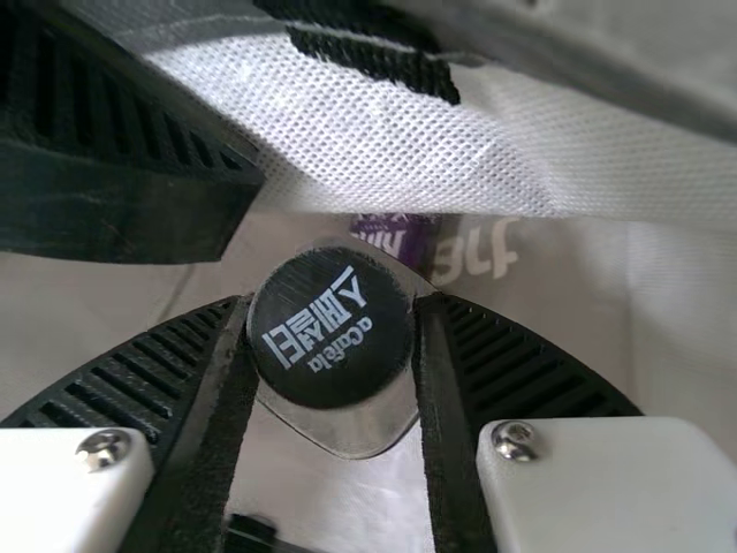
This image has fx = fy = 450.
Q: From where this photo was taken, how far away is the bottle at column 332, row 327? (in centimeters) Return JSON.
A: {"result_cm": 9.8}
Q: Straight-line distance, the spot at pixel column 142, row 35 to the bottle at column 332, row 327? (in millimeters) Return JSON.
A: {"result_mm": 63}
